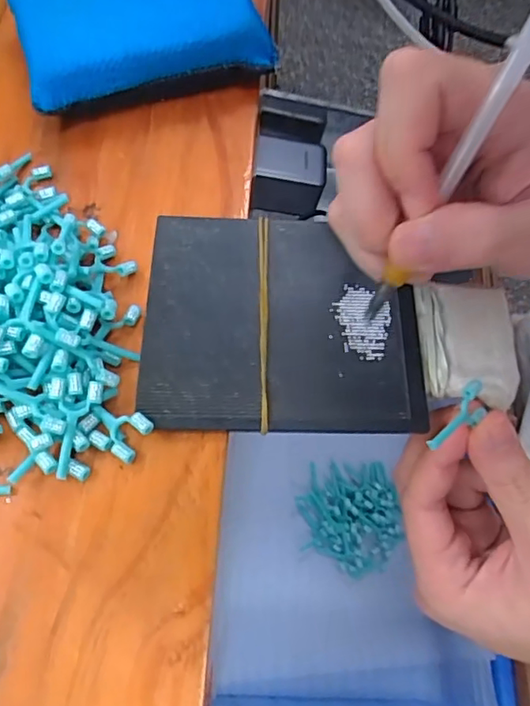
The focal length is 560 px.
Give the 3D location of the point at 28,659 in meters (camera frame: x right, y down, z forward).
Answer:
(-0.073, 0.095, 0.178)

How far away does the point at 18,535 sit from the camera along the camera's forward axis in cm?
19.4

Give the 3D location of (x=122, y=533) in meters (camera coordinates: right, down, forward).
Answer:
(-0.048, 0.061, 0.193)

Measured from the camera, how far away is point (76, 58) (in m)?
0.244

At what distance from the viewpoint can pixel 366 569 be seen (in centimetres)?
42.6

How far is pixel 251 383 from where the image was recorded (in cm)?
21.3

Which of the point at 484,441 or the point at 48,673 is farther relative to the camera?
the point at 484,441

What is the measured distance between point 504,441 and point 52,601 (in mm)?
165

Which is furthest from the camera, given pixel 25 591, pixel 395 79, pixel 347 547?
pixel 347 547

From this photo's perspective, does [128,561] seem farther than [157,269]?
No

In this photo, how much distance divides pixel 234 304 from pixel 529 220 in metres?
0.112

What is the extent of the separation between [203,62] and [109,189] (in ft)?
0.245

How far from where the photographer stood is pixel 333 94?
1.479 meters

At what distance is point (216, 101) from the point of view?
0.276 meters

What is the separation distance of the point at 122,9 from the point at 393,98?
0.158m

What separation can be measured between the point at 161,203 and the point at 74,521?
0.443 ft

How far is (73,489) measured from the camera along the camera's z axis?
199 mm

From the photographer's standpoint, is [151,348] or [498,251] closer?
[498,251]

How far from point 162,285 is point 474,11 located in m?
1.792

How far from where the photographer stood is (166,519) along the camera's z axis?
0.195 metres

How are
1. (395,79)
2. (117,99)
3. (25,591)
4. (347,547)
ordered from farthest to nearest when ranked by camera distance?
(347,547), (117,99), (25,591), (395,79)

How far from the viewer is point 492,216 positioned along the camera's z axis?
0.558 ft

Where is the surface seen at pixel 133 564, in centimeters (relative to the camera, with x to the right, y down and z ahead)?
(-4.3, 7.0, 18.9)
